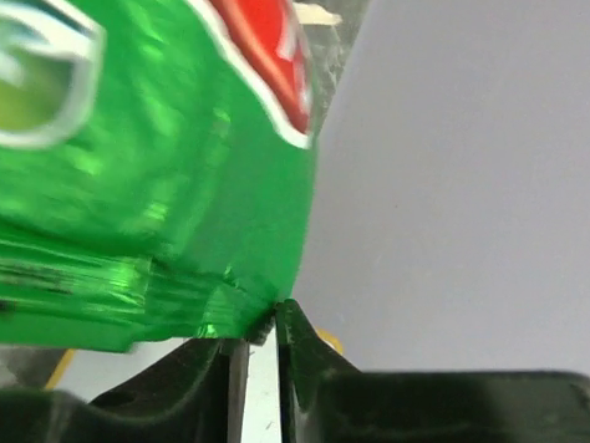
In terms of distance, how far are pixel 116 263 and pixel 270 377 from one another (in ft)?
1.12

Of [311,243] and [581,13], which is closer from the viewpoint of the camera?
[581,13]

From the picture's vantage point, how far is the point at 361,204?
1.658 feet

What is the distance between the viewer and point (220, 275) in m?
0.11

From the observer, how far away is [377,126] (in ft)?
1.64

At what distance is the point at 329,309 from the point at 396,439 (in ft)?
1.62

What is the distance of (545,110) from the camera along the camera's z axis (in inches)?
16.37

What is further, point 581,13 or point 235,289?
point 581,13

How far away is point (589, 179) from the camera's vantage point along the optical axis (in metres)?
0.40

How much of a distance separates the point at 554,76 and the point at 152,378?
1.422 ft

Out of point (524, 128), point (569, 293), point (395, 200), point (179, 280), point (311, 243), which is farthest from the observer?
point (311, 243)

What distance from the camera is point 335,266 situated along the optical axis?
517mm

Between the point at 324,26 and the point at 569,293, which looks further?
the point at 324,26

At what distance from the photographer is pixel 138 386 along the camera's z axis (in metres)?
0.08

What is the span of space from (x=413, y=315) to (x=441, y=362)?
50 millimetres

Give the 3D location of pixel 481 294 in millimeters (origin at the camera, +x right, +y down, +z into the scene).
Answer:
(165, 65, 435)

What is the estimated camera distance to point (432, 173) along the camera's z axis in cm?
46.6

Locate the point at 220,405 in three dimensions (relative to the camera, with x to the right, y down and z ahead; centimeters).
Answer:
(-1.3, 3.3, 8.6)

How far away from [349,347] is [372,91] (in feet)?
0.86

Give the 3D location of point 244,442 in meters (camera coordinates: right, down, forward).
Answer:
(-0.044, 0.192, 0.415)

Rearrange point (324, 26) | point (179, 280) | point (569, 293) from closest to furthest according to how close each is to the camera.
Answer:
point (179, 280) < point (569, 293) < point (324, 26)

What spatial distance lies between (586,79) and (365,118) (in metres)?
0.20

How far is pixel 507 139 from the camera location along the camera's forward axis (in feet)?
1.42
